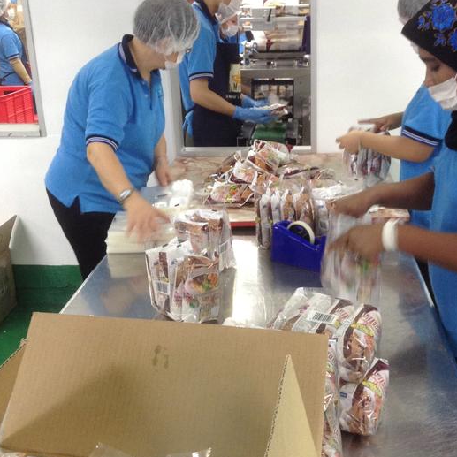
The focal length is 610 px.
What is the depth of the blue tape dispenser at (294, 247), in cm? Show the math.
Edge pixels: (270, 246), (324, 246)
Real span ~ 16.7 cm
Apparent span = 324 - 270 = 54 px
Depth = focal length * real span / apparent span = 610 * 16.7 / 54 = 188.6 cm
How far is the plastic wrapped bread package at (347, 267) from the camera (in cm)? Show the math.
Edge pixels: (363, 215), (359, 303)
Real span ~ 21.7 cm
Apparent span = sqrt((363 - 359)**2 + (303 - 215)**2) = 88 px
Depth = focal length * real span / apparent span = 610 * 21.7 / 88 = 150.4 cm
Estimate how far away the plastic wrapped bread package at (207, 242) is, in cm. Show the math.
Edge pixels: (221, 211), (221, 271)
Real span ~ 17.5 cm
Apparent span = 271 - 211 = 60 px
Depth = focal length * real span / apparent span = 610 * 17.5 / 60 = 177.9 cm
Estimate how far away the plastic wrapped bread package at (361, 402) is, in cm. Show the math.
Edge pixels: (375, 358), (358, 436)
Real span ~ 14.6 cm
Apparent span = sqrt((375 - 358)**2 + (436 - 358)**2) = 80 px
Depth = focal length * real span / apparent span = 610 * 14.6 / 80 = 111.3 cm
